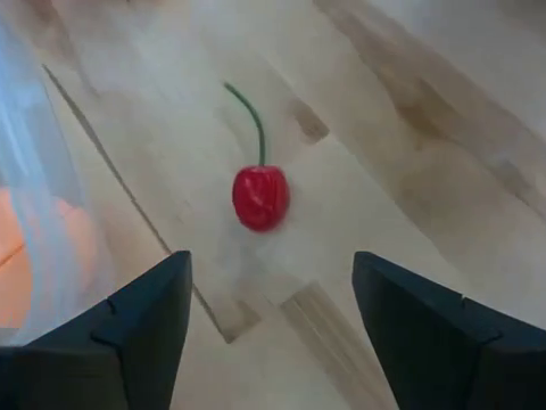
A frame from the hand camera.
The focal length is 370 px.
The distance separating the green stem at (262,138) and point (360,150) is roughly 42 millimetres.
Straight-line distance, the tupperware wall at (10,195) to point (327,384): 143 millimetres.
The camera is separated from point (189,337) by 149 millimetres.
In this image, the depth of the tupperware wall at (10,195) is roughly 139 millimetres.
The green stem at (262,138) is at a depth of 162 millimetres.
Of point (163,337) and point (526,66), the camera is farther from point (526,66).
